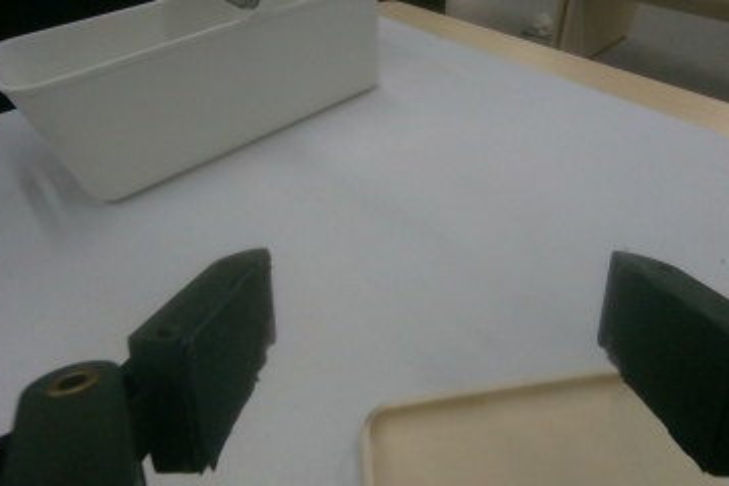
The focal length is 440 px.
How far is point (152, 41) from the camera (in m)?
0.383
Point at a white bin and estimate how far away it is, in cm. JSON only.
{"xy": [150, 86], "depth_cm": 29.0}
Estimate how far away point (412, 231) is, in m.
0.287
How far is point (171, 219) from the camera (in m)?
0.308
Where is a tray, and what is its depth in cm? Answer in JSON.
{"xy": [570, 430], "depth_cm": 19.5}
